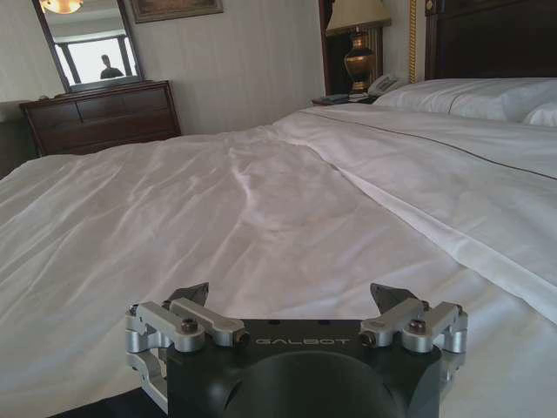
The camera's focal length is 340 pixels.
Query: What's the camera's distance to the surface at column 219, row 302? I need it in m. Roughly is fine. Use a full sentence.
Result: Measured from the camera, the surface at column 219, row 302 is 0.4 meters away.
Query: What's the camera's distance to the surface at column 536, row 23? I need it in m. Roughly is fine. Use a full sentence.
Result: Measured from the camera, the surface at column 536, row 23 is 1.4 meters away.
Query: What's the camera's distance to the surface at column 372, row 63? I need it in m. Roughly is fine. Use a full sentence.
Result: Measured from the camera, the surface at column 372, row 63 is 2.3 meters away.
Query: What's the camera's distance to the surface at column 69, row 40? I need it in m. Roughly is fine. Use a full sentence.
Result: Measured from the camera, the surface at column 69, row 40 is 3.0 meters away.
